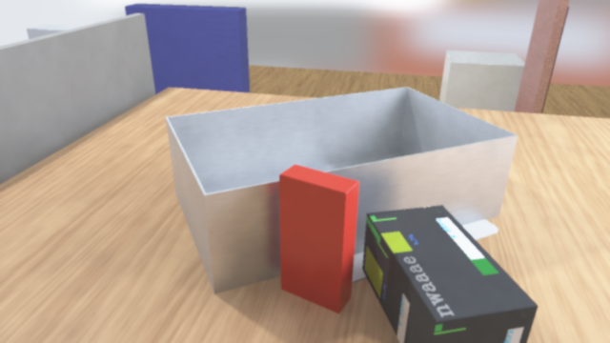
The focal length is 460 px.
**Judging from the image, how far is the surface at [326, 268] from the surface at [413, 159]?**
154 millimetres

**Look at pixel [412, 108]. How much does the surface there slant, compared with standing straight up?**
0 degrees

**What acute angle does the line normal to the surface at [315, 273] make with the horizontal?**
0 degrees

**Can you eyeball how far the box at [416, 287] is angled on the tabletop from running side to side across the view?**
78 degrees

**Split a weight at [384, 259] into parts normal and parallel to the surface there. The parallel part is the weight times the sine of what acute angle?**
90 degrees

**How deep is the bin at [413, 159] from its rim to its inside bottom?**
109 millimetres

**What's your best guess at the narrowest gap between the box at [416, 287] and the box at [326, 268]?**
24 millimetres

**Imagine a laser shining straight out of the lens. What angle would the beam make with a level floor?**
26 degrees

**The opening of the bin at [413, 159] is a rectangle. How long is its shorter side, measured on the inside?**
215 millimetres

